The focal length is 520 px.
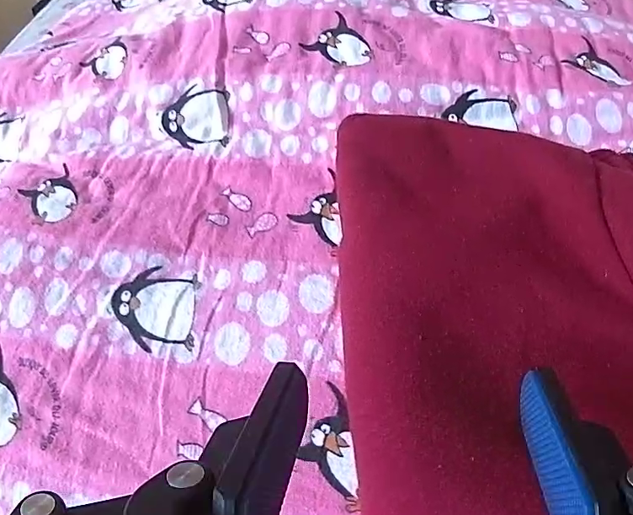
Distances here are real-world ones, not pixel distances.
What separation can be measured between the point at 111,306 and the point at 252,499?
22.3cm

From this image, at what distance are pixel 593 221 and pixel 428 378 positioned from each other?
0.359 feet

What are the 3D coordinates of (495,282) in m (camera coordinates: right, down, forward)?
(0.071, 0.010, 0.198)

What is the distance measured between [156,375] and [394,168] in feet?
0.524

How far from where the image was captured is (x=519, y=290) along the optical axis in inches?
7.68

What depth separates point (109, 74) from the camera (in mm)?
371

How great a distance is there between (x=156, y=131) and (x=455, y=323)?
0.259 meters

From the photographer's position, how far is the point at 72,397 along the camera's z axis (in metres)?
0.244

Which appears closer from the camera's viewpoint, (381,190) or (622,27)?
(381,190)

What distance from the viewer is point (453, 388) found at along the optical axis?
0.175 meters

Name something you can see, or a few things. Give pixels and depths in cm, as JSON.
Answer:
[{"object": "pink penguin blanket", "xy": [98, 211], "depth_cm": 31.1}, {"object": "folded maroon garment", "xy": [527, 345], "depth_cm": 18.4}]

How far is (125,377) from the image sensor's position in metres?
0.252

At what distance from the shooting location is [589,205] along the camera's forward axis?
0.214 metres

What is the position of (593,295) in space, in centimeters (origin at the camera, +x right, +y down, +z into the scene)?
(11.3, 1.6, 19.1)

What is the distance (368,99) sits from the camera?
328 millimetres

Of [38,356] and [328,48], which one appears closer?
[38,356]

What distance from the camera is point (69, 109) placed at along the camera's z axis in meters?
0.362

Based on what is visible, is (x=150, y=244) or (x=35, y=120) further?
(x=35, y=120)
